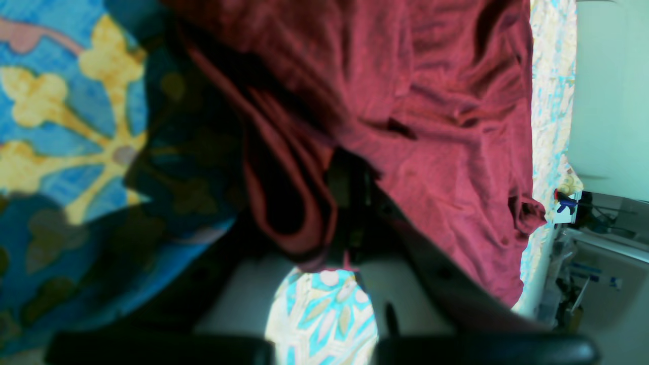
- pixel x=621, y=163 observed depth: 0.783 m
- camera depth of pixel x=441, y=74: 0.176 m
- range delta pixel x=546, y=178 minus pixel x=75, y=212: 0.570 m
